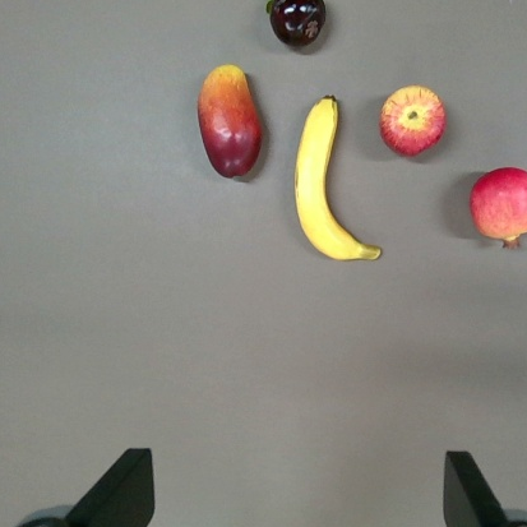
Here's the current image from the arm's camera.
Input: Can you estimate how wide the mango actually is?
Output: 6.5 cm
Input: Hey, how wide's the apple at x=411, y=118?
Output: 6.7 cm
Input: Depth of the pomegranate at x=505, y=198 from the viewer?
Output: 51.4 cm
